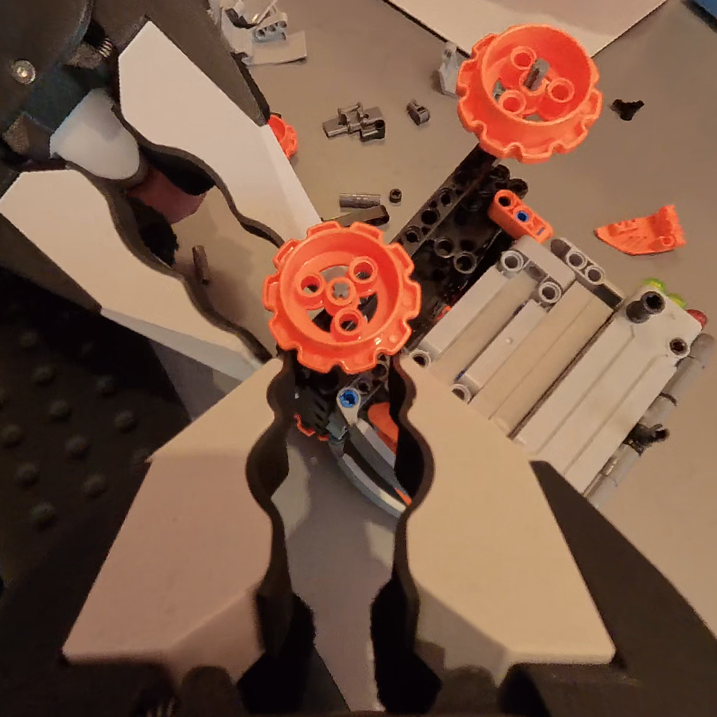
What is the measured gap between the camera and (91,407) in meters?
0.23

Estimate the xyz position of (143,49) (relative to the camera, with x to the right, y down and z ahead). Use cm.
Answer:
(-6.1, -8.5, 14.9)

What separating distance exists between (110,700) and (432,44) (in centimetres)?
41.5

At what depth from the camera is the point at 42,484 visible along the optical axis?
0.22m

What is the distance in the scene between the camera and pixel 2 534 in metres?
0.21

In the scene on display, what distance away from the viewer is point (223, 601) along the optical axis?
6.4cm

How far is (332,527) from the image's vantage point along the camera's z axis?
228 mm

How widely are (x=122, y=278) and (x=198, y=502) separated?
9.5 centimetres

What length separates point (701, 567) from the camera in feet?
0.73

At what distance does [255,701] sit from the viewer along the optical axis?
0.18 meters

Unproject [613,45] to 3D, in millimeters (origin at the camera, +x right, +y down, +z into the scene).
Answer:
(170, -207, 372)

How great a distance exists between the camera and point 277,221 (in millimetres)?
153

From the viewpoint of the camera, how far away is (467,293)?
161 mm

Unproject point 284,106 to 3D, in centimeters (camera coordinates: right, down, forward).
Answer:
(-5.0, -16.2, 34.8)
